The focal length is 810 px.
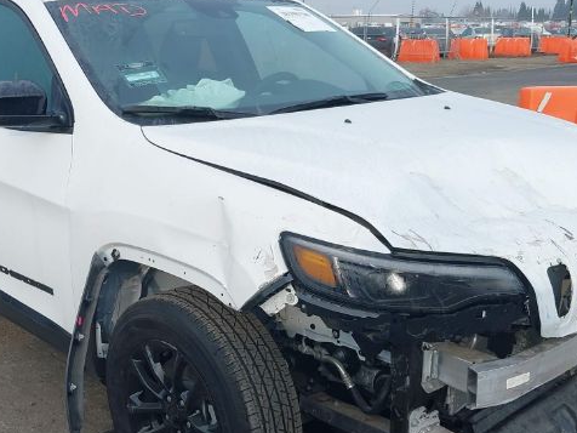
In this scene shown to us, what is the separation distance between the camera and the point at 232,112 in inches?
121

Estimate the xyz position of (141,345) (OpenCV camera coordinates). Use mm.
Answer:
(-506, 442, 2758)

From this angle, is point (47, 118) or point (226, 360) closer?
point (226, 360)

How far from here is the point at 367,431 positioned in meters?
2.51

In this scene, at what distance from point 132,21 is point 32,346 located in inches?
82.0

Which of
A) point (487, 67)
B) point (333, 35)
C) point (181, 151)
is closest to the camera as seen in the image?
point (181, 151)

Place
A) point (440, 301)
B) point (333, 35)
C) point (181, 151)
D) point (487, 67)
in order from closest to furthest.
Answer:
point (440, 301) → point (181, 151) → point (333, 35) → point (487, 67)

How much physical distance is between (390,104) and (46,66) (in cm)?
138

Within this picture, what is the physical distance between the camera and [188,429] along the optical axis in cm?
272

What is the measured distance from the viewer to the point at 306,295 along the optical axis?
227 cm

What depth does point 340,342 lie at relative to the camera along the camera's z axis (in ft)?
8.20

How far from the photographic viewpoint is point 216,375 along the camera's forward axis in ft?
8.06

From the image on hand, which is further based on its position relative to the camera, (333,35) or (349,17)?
(349,17)

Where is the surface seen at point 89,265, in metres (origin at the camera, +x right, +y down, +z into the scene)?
(-0.74, 0.18, 2.98)

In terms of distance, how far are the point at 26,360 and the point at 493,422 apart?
2.71 metres

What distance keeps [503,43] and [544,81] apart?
1424 centimetres

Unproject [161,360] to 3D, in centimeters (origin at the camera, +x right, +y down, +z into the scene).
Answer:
(-44, 50, 277)

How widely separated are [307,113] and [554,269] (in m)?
1.17

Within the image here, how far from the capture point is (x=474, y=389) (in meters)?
2.23

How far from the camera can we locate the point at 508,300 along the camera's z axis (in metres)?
2.22

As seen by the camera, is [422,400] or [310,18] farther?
[310,18]

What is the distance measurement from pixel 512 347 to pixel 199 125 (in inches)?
51.1

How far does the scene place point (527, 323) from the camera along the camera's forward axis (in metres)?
2.28
